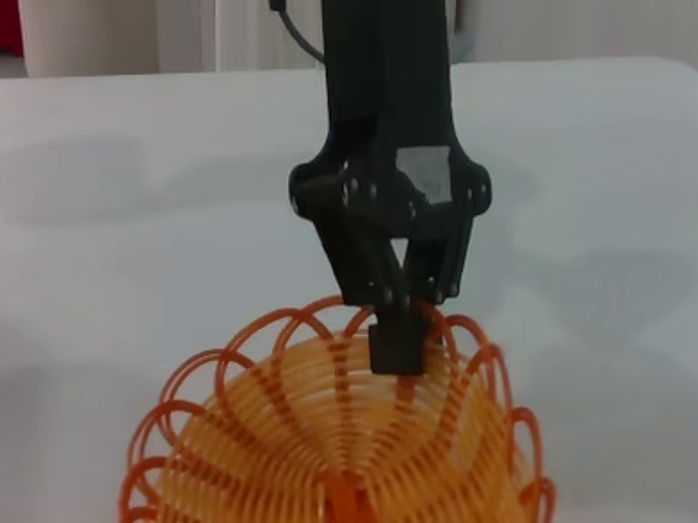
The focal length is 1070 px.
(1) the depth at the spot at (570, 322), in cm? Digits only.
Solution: 49.4
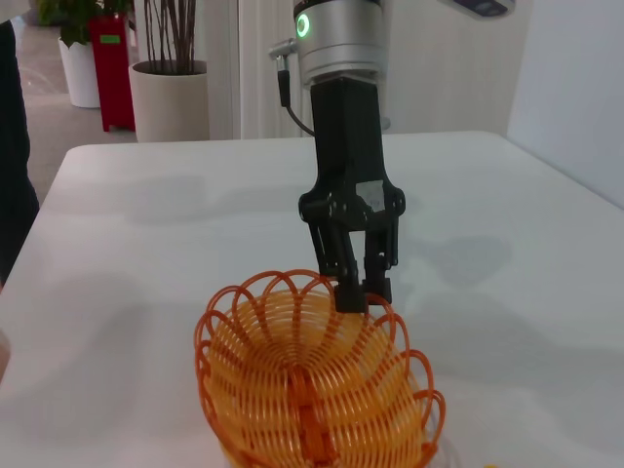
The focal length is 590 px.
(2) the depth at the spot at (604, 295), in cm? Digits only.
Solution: 47.6
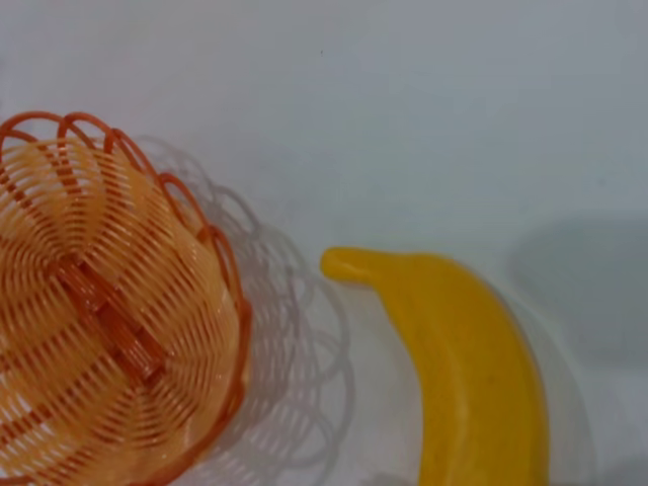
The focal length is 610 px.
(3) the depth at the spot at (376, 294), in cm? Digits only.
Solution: 23.8
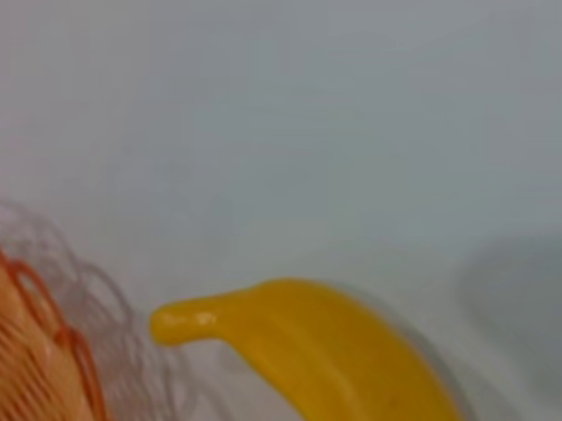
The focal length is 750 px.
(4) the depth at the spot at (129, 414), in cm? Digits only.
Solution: 25.5
